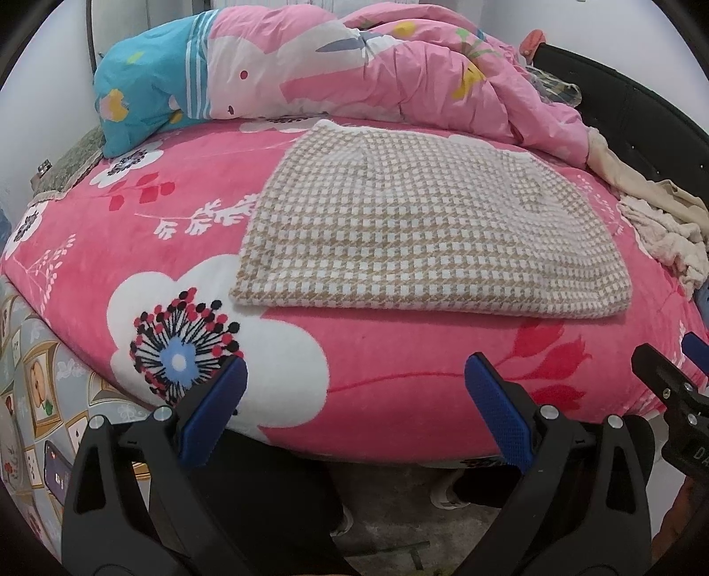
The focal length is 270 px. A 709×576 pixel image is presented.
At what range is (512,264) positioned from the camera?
0.22 m

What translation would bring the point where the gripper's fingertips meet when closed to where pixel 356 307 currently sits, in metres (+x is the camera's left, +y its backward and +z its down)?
(0.000, -0.090, -0.014)

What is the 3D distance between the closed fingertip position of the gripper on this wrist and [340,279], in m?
0.10

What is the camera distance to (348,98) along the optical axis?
0.46 metres

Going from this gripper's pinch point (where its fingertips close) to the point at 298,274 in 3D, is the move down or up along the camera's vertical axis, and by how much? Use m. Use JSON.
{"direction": "up", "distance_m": 0.041}

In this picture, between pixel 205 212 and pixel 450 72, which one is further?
pixel 450 72

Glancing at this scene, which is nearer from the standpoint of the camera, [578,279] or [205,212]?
[578,279]

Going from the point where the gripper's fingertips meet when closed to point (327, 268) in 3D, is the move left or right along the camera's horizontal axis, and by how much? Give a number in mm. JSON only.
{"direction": "left", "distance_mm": 24}

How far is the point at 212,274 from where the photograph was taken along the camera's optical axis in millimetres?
241

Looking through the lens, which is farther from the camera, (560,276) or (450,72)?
(450,72)

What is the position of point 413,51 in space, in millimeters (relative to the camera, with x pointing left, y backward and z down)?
(-120, -405, -480)

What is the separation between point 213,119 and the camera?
50.2cm

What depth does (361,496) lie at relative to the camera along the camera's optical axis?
0.51m

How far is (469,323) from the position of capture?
0.23m

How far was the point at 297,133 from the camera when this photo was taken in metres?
0.47

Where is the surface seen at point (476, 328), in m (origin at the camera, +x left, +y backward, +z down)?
(-0.107, -0.222, 0.041)

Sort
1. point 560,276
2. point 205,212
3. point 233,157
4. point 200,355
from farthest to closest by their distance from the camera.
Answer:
1. point 233,157
2. point 205,212
3. point 560,276
4. point 200,355

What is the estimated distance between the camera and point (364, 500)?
19.78 inches

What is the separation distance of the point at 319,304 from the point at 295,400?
0.08 metres

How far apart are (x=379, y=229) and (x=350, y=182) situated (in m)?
0.07

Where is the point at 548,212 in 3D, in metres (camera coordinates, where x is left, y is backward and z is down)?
(-0.255, -0.287, -0.093)

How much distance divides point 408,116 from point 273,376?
0.56 m

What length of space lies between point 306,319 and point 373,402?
0.09 m

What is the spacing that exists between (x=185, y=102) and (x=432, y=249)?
2.152 ft

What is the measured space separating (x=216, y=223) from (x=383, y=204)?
19.5cm

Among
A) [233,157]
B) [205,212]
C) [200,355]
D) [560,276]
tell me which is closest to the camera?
[200,355]

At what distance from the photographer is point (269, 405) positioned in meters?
0.20
